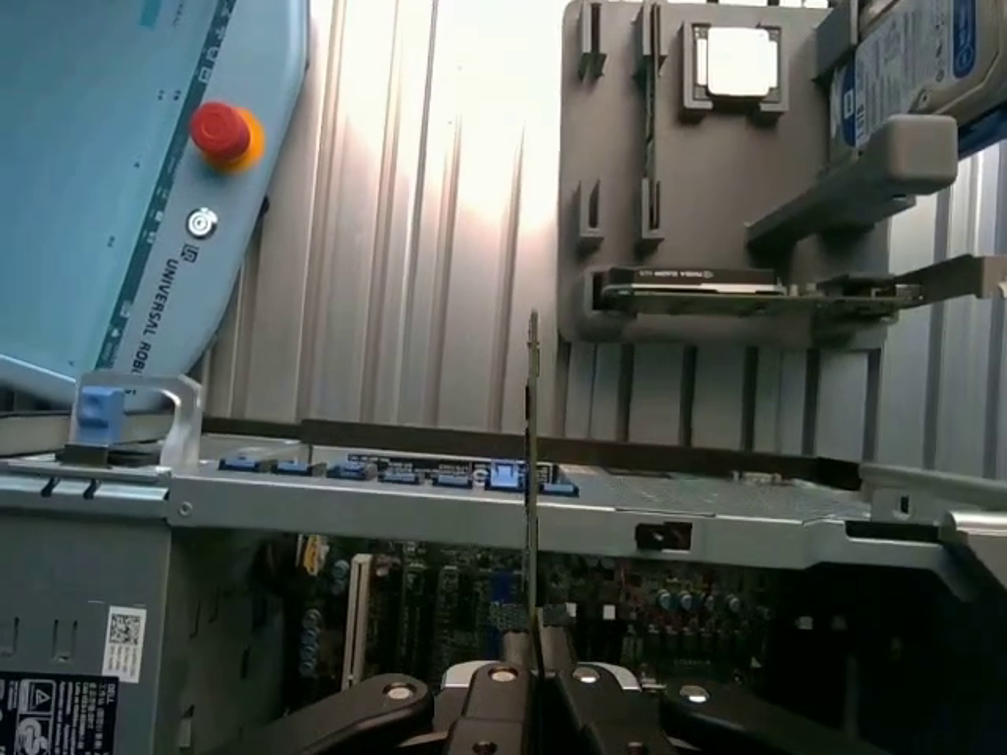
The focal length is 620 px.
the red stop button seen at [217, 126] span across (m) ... 0.03
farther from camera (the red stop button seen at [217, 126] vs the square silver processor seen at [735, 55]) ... square silver processor
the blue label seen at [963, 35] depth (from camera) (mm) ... 279
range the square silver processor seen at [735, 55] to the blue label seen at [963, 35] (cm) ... 12
